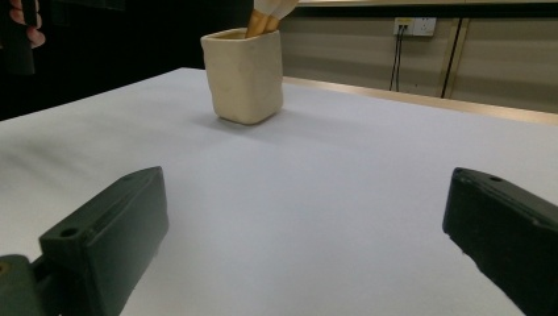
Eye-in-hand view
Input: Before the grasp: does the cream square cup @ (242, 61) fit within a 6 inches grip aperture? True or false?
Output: True
